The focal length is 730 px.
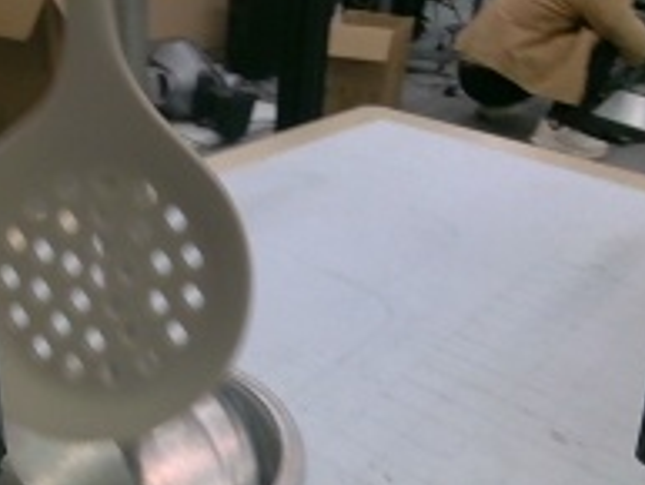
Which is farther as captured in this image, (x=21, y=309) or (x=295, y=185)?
(x=295, y=185)

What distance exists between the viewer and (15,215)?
23.1 cm

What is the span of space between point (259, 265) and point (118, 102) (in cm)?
25.9

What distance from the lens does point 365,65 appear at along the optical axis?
2813mm

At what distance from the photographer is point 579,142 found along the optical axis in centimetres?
286.3

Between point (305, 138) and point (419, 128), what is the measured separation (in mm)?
138

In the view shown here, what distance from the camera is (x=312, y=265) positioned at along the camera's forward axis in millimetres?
487

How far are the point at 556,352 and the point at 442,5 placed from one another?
404.7cm

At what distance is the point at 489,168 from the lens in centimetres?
69.5

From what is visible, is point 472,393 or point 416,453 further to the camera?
point 472,393

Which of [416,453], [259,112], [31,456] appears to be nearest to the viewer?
[31,456]

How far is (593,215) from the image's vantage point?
615mm

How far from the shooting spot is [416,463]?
32.5 centimetres

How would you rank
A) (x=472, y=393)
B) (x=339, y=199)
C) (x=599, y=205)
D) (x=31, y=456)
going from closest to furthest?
1. (x=31, y=456)
2. (x=472, y=393)
3. (x=339, y=199)
4. (x=599, y=205)

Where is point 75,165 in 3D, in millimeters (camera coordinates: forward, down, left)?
(233, -25, 81)

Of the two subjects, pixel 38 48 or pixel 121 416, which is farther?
pixel 38 48

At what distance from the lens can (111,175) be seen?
0.23 metres

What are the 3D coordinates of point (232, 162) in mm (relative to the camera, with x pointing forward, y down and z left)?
(660, -72, 83)

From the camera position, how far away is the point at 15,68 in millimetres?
2229

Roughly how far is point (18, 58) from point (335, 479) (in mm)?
2224

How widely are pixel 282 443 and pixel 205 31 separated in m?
3.23

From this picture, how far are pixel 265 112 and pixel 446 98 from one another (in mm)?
934

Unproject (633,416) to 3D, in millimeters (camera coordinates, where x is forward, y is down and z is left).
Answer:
(376, 88, -155)
